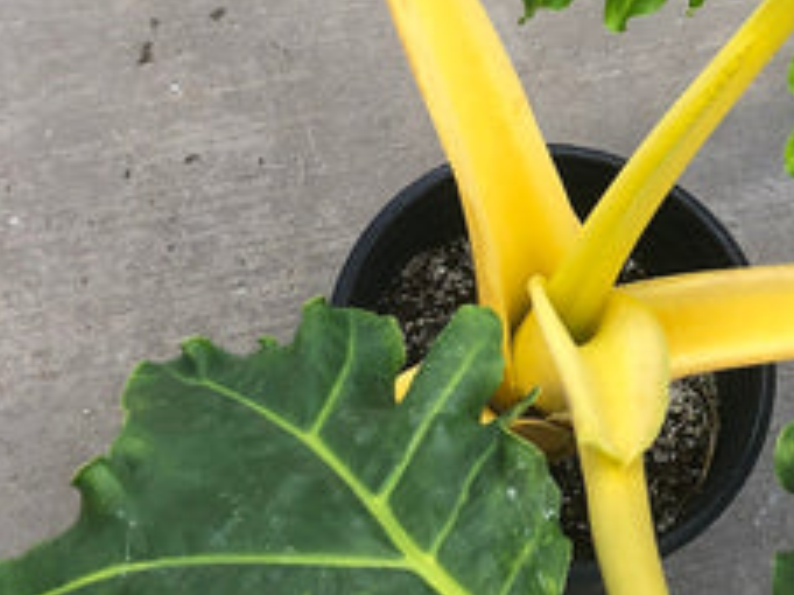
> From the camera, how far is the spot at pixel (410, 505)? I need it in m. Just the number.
0.99
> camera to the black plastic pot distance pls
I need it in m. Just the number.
1.45
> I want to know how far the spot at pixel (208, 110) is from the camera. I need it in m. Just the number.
1.67
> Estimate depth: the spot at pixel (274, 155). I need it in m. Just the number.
1.66
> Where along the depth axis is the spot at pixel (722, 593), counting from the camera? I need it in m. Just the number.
1.58
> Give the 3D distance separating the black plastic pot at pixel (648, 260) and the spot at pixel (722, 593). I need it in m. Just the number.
0.25
